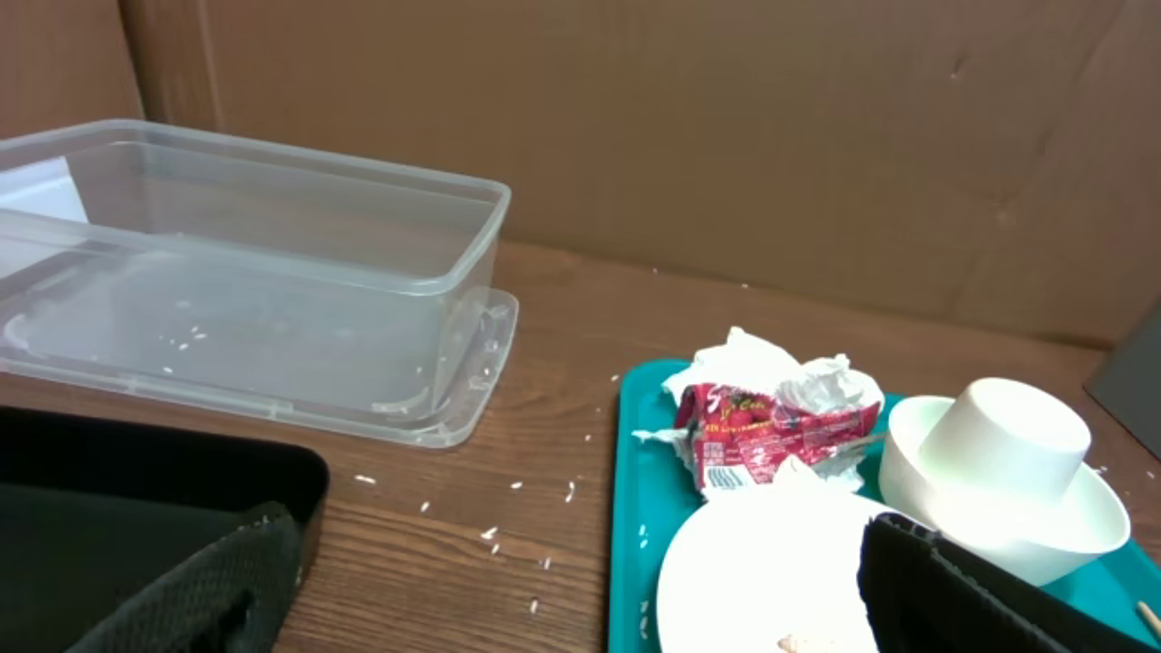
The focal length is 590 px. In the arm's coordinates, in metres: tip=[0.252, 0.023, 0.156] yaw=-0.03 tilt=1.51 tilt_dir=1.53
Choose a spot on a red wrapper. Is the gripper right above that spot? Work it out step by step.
Red wrapper: pixel (751, 432)
Where the gripper would land: below the image
Gap right in the image ≈ 0.119 m
Gap up in the image ≈ 0.198 m
Image right, in the arm's axes = (cos(yaw), sin(yaw)) = (cos(-0.03), sin(-0.03)) = (1.000, -0.030)
Image up, in the arm's axes = (-sin(yaw), cos(yaw)) = (0.030, 1.000)
Move = gap right · image right + gap up · image up = 0.119 · (1.000, -0.030) + 0.198 · (0.030, 1.000) = (0.125, 0.194) m
Target = tip + move = (0.252, 0.023) + (0.125, 0.194) = (0.377, 0.217) m
Distance to move = √(0.125² + 0.194²) = 0.231 m
Lined up (within 0.02 m)? 0.231 ≥ 0.02, so no
